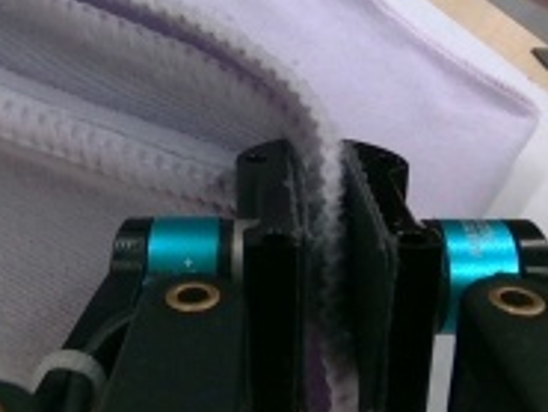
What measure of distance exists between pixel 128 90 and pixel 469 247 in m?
0.060

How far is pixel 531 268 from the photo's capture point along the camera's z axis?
8.3 centimetres

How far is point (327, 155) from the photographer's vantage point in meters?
0.095

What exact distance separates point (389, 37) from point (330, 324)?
0.307 metres

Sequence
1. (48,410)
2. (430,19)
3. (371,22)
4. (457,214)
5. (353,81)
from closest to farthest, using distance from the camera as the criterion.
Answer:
(48,410)
(457,214)
(353,81)
(371,22)
(430,19)

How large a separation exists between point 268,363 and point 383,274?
1.7cm

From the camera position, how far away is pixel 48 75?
0.351 ft

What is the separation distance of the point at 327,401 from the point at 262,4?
11.17 inches

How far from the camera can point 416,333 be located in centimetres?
7.8

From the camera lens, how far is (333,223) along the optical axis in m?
0.092

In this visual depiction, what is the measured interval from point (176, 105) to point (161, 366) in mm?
57

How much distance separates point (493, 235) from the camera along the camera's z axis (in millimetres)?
85

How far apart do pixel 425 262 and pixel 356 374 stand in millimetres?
22

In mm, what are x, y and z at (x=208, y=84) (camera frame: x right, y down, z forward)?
(-10, -19, 102)

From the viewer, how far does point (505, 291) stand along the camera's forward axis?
7.3 centimetres

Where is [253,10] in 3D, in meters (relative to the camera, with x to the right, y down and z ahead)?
(-0.011, -0.103, 0.333)

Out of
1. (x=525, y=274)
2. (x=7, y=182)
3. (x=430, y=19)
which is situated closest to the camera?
(x=525, y=274)

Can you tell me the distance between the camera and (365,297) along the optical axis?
8.4 cm

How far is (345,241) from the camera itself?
91 mm

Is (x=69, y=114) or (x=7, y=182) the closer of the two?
(x=69, y=114)

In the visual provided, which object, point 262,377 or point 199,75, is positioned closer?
point 262,377

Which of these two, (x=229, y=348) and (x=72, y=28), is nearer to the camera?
(x=229, y=348)

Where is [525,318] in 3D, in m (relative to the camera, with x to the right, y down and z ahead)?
(0.026, 0.012, 0.069)
